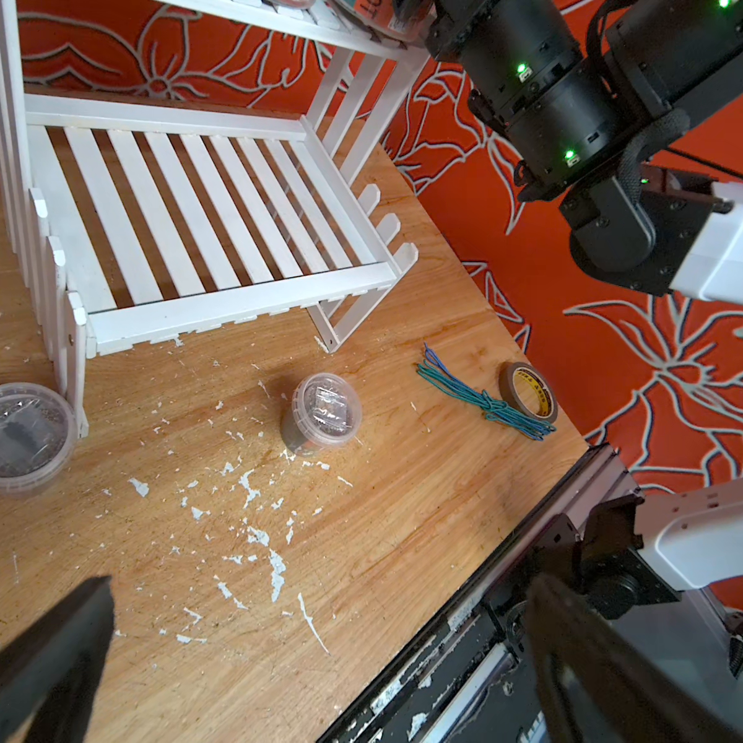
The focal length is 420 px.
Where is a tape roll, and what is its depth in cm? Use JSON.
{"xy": [516, 373], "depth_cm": 65.0}
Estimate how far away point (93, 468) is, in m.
0.344
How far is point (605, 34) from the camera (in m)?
0.239
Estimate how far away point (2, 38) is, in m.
0.205
